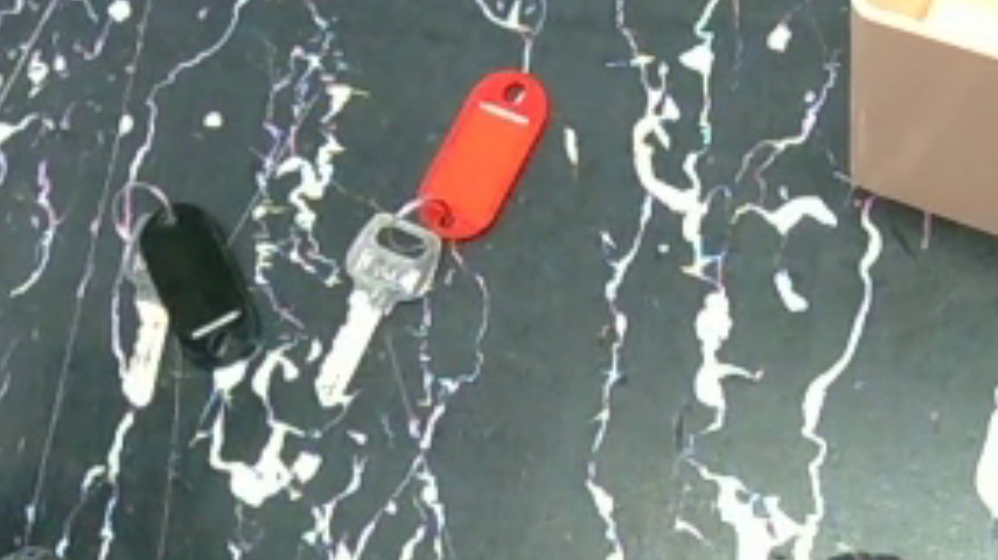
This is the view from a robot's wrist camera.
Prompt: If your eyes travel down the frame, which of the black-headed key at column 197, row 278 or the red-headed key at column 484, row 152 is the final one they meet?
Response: The black-headed key.

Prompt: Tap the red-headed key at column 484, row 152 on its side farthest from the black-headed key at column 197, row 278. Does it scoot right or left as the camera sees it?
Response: Left.

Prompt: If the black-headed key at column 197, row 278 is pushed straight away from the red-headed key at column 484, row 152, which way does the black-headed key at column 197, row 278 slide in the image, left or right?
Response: Left.

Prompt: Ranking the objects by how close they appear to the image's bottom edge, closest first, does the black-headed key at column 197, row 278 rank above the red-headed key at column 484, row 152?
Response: Yes.

